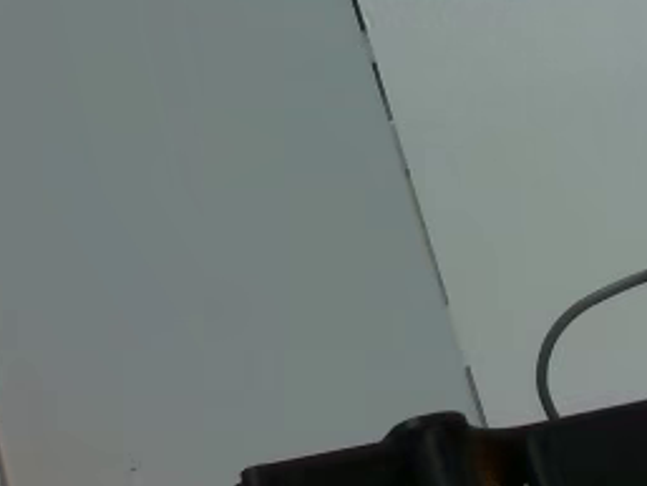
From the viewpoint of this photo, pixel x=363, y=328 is 851 millimeters away.
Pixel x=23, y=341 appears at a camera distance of 626 millimeters.
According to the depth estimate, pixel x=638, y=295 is 904 millimeters from the camera.
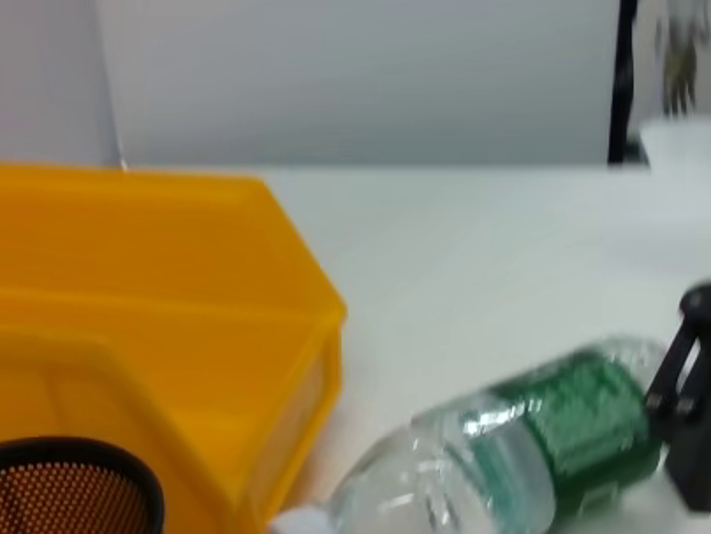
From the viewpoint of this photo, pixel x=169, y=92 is 829 millimeters away.
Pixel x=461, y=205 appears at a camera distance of 712 millimeters.
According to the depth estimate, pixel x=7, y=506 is 315 millimeters from the camera.
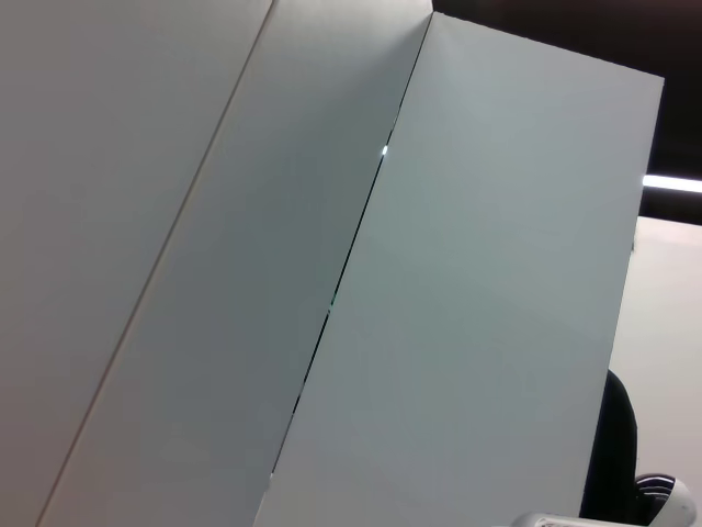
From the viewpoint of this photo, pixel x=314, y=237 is 856 millimeters away.
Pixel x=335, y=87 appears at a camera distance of 832 millimeters.
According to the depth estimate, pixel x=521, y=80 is 1066 millimeters from the camera.
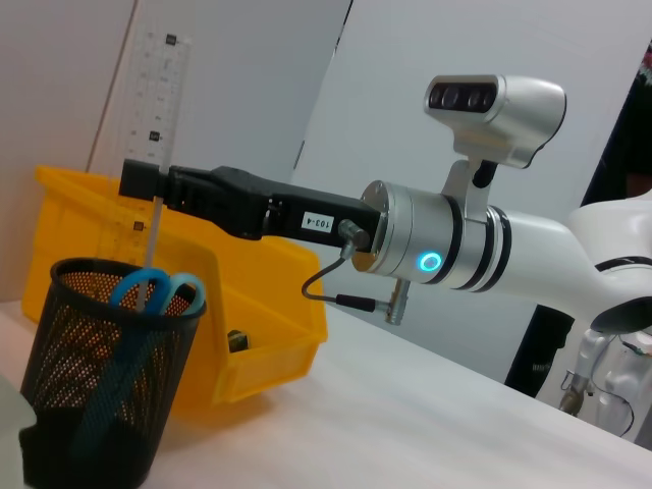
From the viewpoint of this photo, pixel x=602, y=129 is 826 millimeters away.
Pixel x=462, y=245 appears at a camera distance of 411 millimeters.
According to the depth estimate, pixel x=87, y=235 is 454 millimeters from the camera.
